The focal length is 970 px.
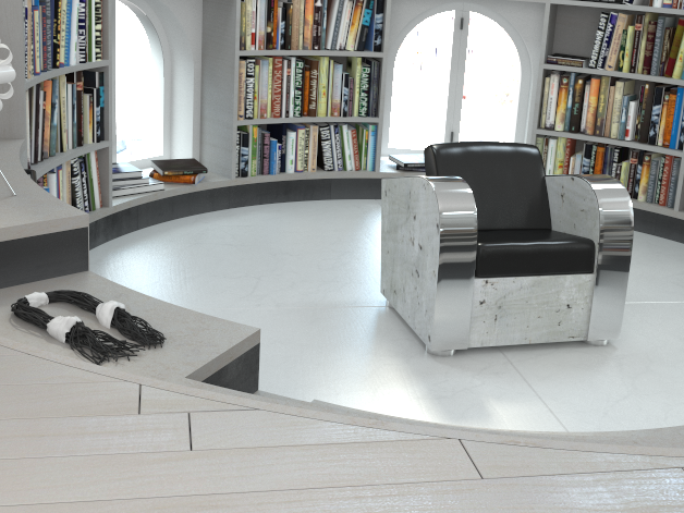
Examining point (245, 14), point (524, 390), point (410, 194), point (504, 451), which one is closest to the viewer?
point (504, 451)

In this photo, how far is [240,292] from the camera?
4.26 m

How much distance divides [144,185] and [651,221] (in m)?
2.86

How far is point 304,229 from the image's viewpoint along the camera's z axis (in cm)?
525

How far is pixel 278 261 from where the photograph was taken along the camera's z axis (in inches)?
185

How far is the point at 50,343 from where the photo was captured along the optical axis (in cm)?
236

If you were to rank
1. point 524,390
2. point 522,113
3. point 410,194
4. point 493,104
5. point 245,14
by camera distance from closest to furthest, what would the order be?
point 524,390 → point 410,194 → point 245,14 → point 522,113 → point 493,104

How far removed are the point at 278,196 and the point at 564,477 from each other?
14.1 ft

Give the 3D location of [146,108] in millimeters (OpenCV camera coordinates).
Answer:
(-5339, -4053, 26381)

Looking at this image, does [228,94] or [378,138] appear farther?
[378,138]

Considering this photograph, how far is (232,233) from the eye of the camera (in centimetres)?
510

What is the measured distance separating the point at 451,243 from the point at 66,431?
215cm

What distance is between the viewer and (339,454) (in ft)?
5.17

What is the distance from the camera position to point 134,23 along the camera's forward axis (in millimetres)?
25517

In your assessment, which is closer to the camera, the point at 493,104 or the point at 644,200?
the point at 644,200

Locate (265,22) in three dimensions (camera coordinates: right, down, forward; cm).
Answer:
(-43, -132, 540)

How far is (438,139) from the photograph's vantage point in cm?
3161

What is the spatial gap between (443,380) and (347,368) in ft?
1.16

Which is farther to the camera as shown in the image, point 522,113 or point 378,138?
point 522,113

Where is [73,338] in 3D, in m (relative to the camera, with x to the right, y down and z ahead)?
(-0.65, 0.20, 2.36)

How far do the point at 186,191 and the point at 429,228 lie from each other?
6.76 ft

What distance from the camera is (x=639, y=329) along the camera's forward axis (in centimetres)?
409

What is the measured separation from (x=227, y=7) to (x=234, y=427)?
4.02 meters
